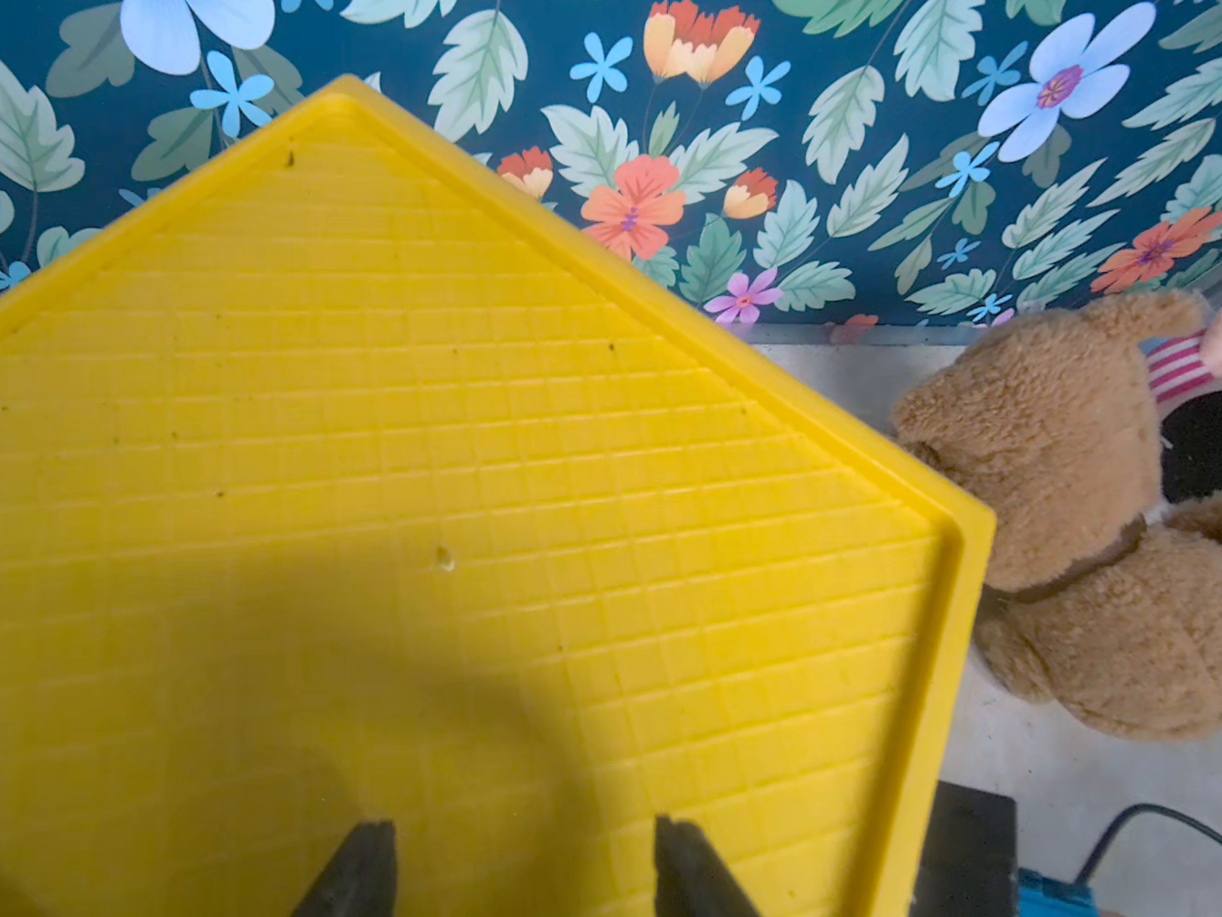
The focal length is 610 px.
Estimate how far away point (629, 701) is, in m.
0.117
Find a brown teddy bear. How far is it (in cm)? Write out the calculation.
Pixel: (1127, 619)
Opposite edges: (1032, 316), (1190, 738)
Apparent span = sqrt((1190 - 1032)**2 + (738 - 316)**2) = 451 px
Physical span ~ 23.3 cm
Distance from the camera = focal length * physical span / apparent span = 610 * 23.3 / 451 = 31.5 cm
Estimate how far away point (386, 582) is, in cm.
11.7
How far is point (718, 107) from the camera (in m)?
0.355
